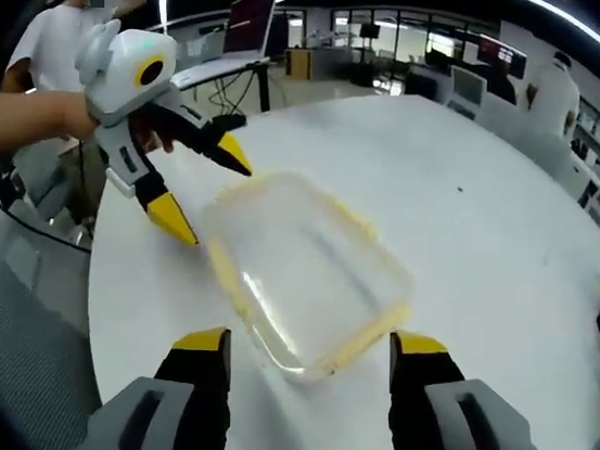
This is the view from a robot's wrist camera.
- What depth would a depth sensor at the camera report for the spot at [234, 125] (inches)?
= 19.6
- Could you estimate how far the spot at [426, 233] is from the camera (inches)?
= 10.2
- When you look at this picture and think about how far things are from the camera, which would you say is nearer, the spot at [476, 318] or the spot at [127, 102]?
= spot at [127, 102]
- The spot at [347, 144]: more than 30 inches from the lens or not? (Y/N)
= N.
